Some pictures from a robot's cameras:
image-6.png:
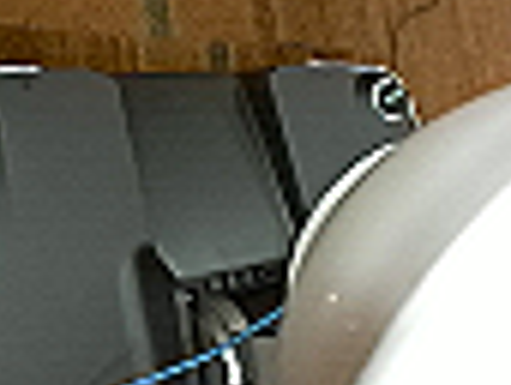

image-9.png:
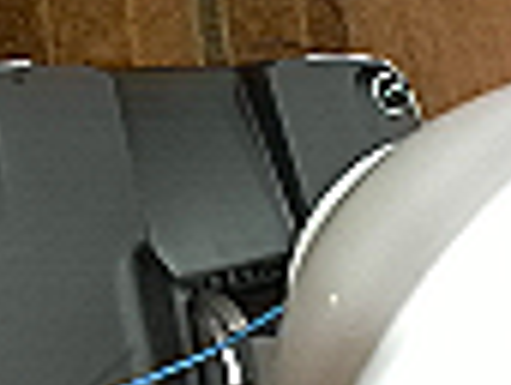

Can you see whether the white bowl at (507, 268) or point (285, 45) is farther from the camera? point (285, 45)
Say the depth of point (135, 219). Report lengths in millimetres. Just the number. 493
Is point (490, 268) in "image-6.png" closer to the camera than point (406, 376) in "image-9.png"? yes
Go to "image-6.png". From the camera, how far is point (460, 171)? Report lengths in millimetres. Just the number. 134
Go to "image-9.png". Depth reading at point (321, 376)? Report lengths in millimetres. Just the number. 125
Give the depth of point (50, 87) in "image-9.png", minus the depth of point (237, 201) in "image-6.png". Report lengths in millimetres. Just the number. -130
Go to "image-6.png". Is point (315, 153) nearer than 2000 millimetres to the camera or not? yes
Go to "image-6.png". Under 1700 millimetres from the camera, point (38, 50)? yes
